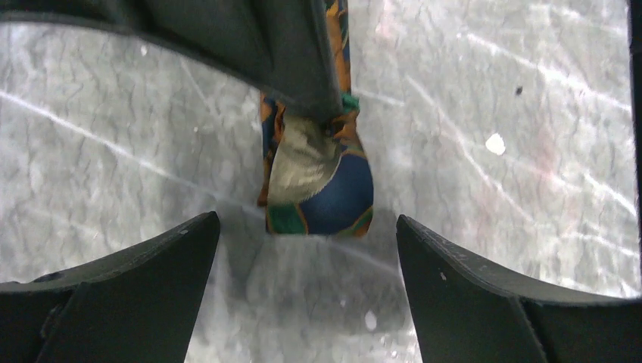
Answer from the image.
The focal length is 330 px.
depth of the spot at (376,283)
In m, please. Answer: 0.155 metres
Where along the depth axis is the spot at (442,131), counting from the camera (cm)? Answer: 16.3 centimetres
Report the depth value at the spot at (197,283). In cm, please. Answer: 12.5 centimetres
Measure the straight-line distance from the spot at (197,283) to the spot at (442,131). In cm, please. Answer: 13.2 centimetres
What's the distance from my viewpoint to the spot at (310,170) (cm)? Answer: 12.3 centimetres
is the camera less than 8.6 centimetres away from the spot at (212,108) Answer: no
